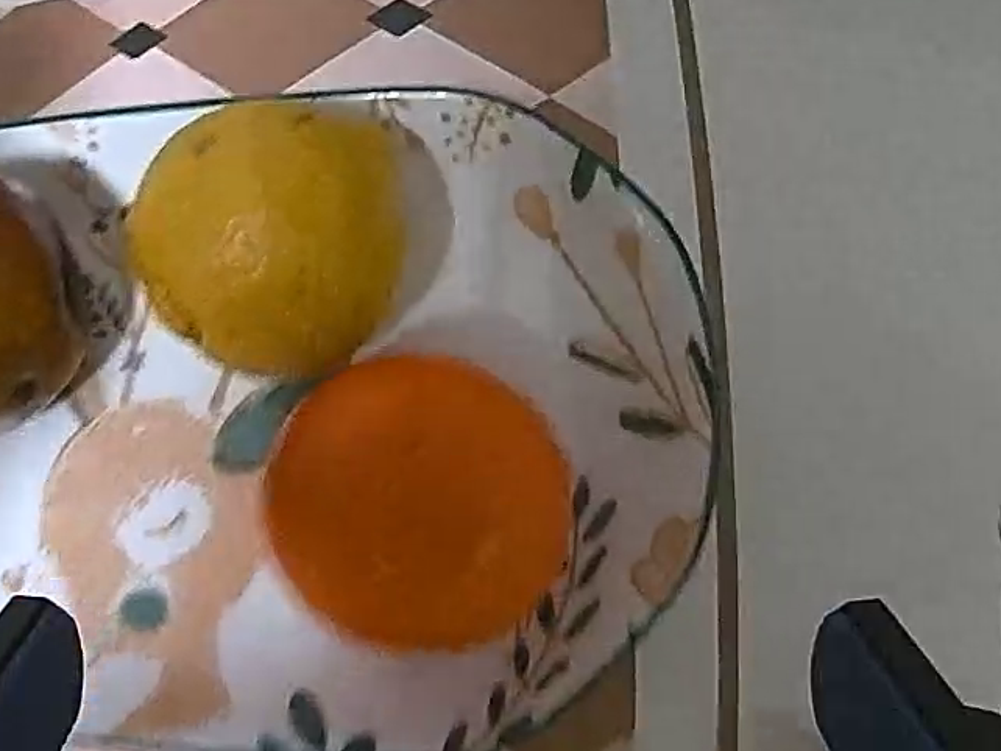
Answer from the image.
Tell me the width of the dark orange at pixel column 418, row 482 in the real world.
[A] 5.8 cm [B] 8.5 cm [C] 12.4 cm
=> [A] 5.8 cm
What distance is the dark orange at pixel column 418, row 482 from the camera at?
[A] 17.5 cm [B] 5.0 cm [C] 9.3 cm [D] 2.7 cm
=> [A] 17.5 cm
